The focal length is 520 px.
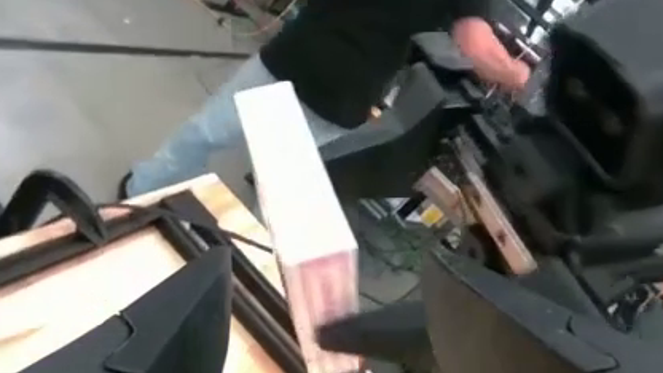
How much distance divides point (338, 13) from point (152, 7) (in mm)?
2943

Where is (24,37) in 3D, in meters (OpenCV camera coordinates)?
(-1.426, -0.693, 2.264)

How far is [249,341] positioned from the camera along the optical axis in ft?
1.908

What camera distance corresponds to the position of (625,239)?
19.1cm

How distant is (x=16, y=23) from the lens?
2.308 m

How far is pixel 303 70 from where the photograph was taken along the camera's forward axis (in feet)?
3.984

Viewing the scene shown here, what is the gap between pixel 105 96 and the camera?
7.857 feet

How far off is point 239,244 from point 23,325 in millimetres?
319

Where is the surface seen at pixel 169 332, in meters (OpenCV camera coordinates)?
(-0.021, 0.019, 0.066)

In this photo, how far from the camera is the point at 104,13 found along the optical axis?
3.047 m

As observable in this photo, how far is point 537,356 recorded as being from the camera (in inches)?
2.69

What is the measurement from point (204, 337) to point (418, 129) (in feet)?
0.505

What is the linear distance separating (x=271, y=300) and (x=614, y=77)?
1.764 feet

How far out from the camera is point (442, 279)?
0.096m

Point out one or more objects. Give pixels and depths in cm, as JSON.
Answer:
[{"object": "box", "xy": [298, 228], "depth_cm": 14.2}, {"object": "table", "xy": [107, 297], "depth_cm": 48.7}]

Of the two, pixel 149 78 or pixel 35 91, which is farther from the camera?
pixel 149 78

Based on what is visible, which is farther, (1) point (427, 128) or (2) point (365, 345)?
(1) point (427, 128)

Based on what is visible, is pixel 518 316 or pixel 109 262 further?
pixel 109 262
